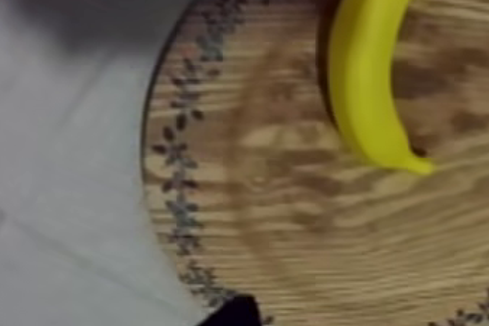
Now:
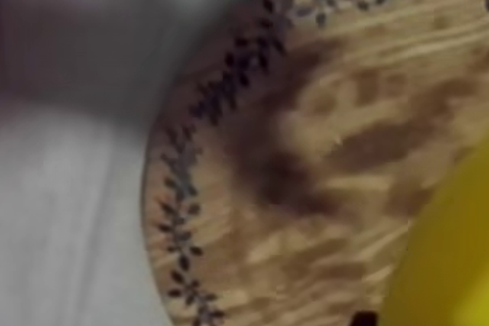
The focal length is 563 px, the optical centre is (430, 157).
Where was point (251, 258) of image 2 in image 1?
[243, 141]
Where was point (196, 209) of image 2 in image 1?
[214, 74]
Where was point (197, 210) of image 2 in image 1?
[215, 76]
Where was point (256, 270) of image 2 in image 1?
[244, 154]
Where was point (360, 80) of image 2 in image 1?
[403, 18]
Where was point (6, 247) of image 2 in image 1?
[8, 46]
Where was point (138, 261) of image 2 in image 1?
[134, 106]
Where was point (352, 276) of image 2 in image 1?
[327, 191]
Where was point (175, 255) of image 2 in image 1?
[176, 112]
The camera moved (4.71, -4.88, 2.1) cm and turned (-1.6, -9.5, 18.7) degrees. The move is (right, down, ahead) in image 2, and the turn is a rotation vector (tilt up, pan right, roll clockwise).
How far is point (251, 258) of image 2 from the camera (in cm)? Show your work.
Same point in image 1: (243, 141)
Lens distortion: too large to triangulate
Estimated depth ≈ 30.2 cm
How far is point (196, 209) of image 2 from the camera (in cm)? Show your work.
Same point in image 1: (214, 74)
Lens distortion: too large to triangulate
Estimated depth ≈ 28.3 cm
